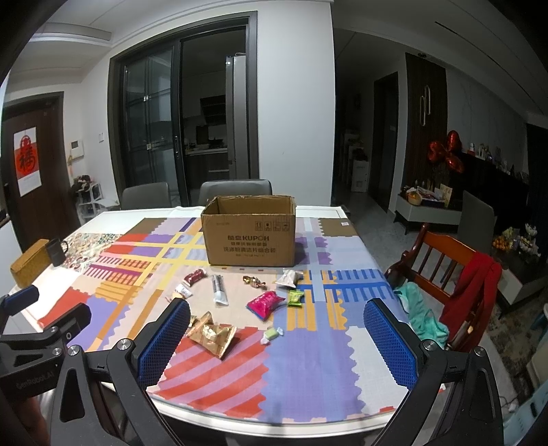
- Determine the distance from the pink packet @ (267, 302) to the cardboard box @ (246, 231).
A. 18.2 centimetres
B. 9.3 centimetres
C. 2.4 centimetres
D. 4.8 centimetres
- A
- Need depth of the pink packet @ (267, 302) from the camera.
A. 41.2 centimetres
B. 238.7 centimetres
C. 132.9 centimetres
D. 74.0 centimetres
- A
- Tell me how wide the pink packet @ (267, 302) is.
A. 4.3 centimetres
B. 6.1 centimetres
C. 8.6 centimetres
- A
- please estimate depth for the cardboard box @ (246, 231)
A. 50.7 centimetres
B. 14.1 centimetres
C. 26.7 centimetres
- A
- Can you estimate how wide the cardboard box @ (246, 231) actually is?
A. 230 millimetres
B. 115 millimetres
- A
